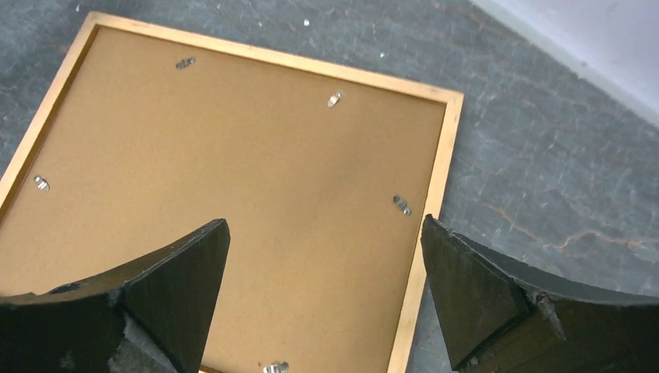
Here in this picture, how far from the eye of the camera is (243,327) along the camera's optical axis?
309 mm

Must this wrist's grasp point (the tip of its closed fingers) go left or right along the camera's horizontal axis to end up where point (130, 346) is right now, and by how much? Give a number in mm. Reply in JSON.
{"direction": "left", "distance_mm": 43}

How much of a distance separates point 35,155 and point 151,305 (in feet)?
1.273

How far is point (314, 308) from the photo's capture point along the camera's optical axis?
1.017 feet

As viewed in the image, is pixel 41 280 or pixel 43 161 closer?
pixel 41 280

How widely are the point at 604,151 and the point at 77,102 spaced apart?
0.567 m

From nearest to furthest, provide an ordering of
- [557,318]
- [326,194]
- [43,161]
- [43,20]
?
[557,318]
[326,194]
[43,161]
[43,20]

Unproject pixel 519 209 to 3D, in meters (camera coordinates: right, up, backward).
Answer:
(0.190, -0.021, -0.331)

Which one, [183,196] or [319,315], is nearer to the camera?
[319,315]

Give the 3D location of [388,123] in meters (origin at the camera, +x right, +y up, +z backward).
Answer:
(0.063, 0.066, -0.347)

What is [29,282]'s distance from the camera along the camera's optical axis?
327 mm

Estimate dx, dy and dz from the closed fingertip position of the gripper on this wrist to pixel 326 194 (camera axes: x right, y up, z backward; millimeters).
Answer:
(0, 10, -185)

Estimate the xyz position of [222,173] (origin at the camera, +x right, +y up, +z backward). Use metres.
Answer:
(-0.108, 0.014, -0.344)

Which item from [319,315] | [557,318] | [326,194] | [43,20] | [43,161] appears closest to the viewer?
[557,318]

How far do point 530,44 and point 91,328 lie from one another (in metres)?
0.456

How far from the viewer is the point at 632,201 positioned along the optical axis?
1.077 ft

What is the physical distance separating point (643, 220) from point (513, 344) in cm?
36.2

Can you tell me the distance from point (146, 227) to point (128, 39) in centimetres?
22.5

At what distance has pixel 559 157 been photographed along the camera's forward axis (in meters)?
0.342

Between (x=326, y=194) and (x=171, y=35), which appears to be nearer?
(x=326, y=194)

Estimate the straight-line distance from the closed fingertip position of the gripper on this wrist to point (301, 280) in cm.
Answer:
18.3

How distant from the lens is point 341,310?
0.309 m

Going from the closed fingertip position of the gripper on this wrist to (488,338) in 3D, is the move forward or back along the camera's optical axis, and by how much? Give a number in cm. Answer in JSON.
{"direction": "back", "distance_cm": 6.1}

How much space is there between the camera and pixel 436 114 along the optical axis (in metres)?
0.347

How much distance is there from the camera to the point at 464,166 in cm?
34.4

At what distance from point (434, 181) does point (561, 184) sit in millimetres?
134

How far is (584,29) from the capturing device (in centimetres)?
35.0
